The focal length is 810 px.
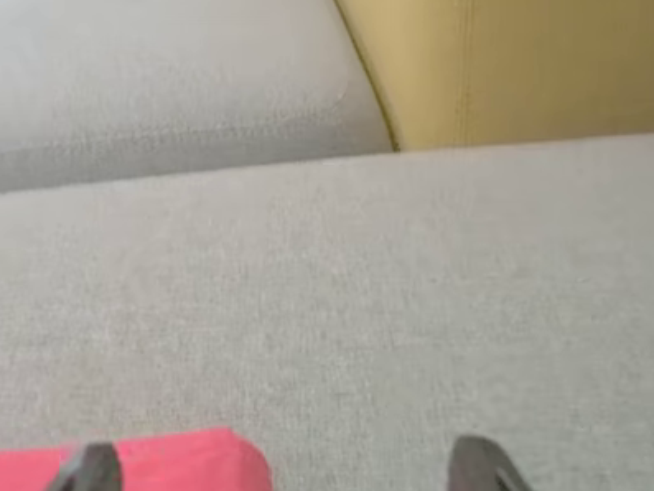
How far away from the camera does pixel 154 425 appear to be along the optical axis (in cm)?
24.0

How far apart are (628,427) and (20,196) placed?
0.322 m

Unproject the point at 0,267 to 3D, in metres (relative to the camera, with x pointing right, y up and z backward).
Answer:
(-0.139, -0.009, -0.342)

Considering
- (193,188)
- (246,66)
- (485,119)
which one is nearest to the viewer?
(193,188)

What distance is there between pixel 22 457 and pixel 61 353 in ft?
0.262

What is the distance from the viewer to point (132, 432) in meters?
0.238

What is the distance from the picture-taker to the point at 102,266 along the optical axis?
0.333 metres

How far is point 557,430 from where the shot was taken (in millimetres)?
232

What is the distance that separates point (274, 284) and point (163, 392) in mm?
73

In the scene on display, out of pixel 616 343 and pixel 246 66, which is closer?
pixel 616 343

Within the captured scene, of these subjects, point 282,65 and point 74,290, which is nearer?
point 74,290

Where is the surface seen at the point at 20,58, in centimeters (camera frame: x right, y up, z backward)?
(-25.6, 15.4, -70.0)

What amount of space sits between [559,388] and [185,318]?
5.13 inches

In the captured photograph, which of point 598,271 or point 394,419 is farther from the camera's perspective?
point 598,271

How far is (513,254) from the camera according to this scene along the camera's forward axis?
32.2 cm

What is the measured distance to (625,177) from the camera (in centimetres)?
39.4

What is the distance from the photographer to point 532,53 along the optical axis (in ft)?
1.832

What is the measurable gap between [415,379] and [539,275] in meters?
0.079

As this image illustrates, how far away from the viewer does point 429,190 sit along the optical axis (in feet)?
1.273

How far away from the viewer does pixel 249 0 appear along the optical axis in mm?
840

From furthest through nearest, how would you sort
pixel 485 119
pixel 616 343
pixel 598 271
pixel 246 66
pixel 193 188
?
pixel 246 66
pixel 485 119
pixel 193 188
pixel 598 271
pixel 616 343

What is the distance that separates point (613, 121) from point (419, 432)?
0.406 meters

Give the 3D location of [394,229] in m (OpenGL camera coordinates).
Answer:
(0.028, 0.006, -0.347)
